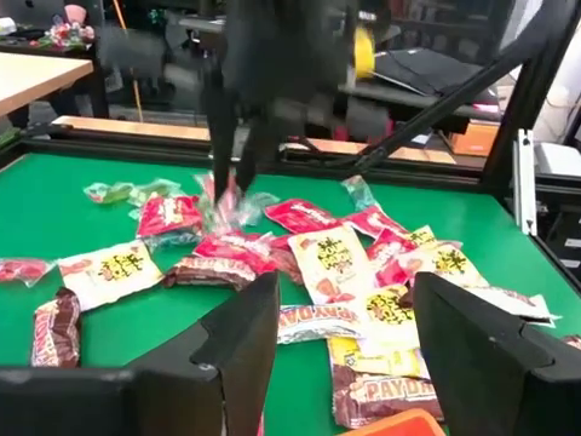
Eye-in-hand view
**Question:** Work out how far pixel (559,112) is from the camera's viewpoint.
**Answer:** Its depth is about 291.7 cm.

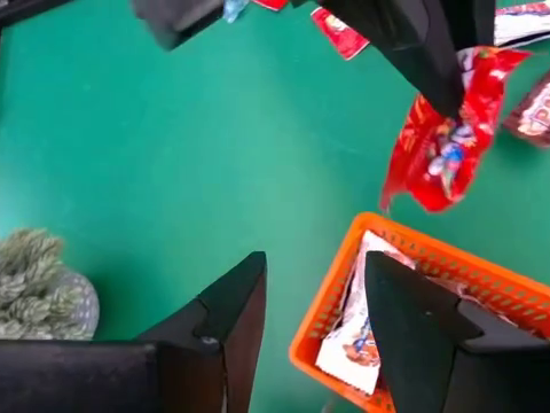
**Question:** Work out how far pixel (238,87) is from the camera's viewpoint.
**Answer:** Its depth is about 39.6 cm.

